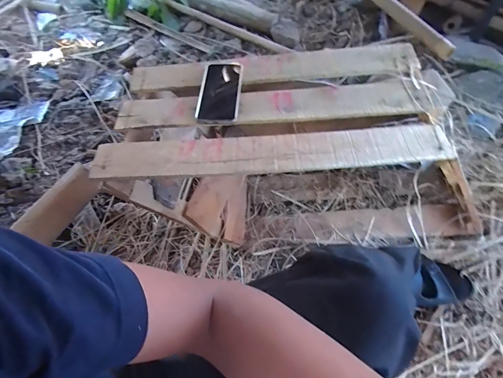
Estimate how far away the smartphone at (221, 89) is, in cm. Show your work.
Edge pixels: (223, 61), (215, 124)
Actual size parallel to the image plane ≈ 12.7 cm
Apparent size = √((223 − 215)² + (124 − 61)²) = 64 px
Focal length ≈ 300 px
Distance from the camera = focal length × actual size / apparent size = 300 × 12.7 / 64 = 59.5 cm
